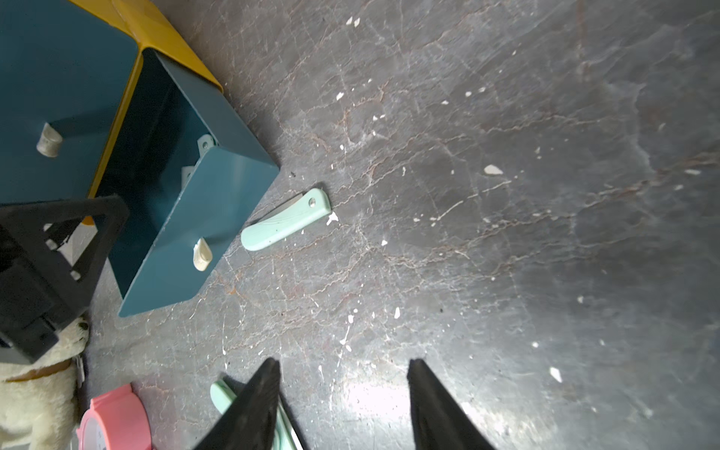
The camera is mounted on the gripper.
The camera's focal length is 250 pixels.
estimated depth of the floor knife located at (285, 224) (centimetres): 21.0
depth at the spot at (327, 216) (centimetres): 20.0
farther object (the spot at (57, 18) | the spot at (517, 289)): spot at (57, 18)
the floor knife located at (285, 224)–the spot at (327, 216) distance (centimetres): 3.7
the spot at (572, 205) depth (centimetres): 12.8
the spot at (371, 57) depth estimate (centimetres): 18.6
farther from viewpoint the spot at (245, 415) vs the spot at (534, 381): spot at (534, 381)
